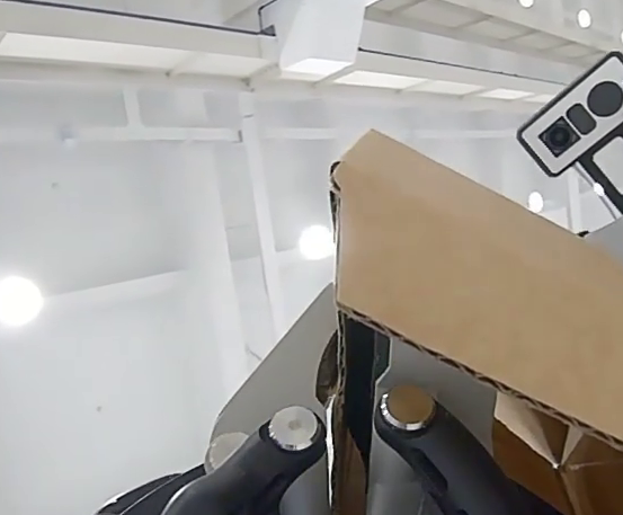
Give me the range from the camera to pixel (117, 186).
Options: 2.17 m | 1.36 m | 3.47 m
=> 3.47 m
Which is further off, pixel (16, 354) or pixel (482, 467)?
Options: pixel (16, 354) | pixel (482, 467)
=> pixel (16, 354)
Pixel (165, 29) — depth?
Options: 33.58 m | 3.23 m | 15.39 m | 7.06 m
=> 3.23 m
